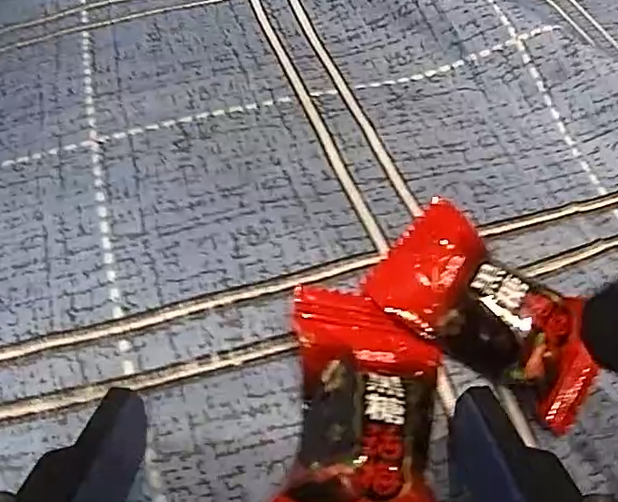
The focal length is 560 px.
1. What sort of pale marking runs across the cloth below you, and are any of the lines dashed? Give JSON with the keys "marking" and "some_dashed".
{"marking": "crossing lines", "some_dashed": true}
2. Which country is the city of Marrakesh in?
Morocco
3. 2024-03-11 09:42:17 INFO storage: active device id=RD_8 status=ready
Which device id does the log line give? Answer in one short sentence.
The device id in the log line is RD_8.
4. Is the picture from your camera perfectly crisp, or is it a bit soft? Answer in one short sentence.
The picture is a bit soft, without much crisp fine detail.
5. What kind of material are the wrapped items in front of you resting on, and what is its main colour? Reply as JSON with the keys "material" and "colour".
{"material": "fabric", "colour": "blue"}
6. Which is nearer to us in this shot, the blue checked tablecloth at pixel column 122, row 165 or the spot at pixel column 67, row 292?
the spot at pixel column 67, row 292
